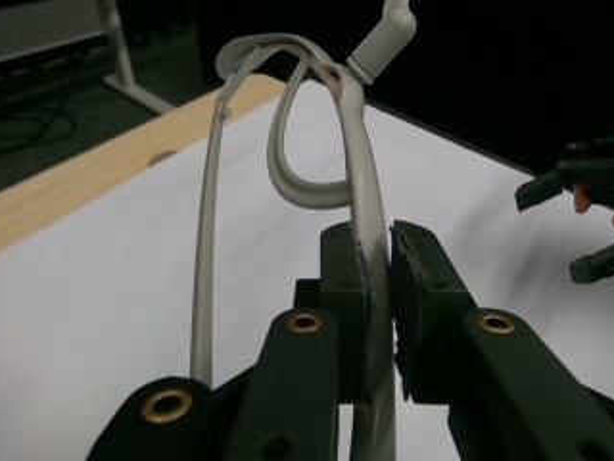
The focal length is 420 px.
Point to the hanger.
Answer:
(363, 156)

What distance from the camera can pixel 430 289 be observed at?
7.5 centimetres

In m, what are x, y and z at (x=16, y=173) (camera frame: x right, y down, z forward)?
(-0.982, -0.192, 1.481)

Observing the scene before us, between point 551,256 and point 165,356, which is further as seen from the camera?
point 551,256

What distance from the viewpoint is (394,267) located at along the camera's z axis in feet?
0.312

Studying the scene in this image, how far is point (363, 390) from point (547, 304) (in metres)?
0.352

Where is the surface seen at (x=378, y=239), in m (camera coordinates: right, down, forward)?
(0.018, 0.002, 0.105)

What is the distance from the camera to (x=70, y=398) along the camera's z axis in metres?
0.289

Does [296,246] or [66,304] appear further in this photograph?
[296,246]

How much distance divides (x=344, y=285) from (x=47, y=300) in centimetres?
33.7

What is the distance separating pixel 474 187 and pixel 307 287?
1.430 feet

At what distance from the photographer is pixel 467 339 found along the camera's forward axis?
67 mm

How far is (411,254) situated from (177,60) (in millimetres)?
2296

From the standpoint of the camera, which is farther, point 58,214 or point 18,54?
point 18,54

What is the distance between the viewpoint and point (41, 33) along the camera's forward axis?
154.3cm

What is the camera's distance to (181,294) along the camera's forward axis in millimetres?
350

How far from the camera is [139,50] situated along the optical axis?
2155 millimetres

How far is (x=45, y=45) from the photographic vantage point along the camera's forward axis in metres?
1.574
